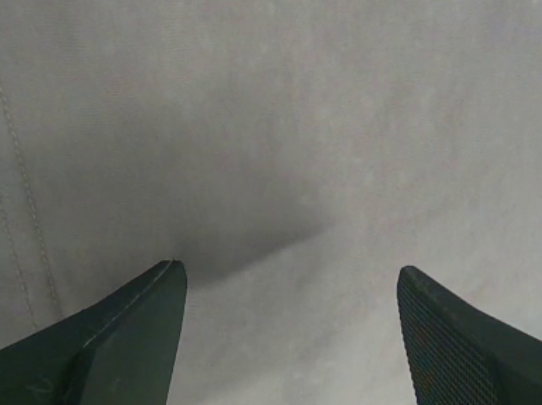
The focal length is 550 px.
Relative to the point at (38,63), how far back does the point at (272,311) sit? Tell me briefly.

2.1 in.

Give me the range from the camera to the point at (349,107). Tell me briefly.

Roughly 6.1 in from the viewpoint.

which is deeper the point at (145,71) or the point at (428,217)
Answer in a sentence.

The point at (428,217) is further.

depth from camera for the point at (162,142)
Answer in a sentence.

I'd say 5.5 in.

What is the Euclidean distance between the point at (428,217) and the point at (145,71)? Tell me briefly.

approx 4.1 in

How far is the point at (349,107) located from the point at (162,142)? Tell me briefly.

roughly 2.1 in

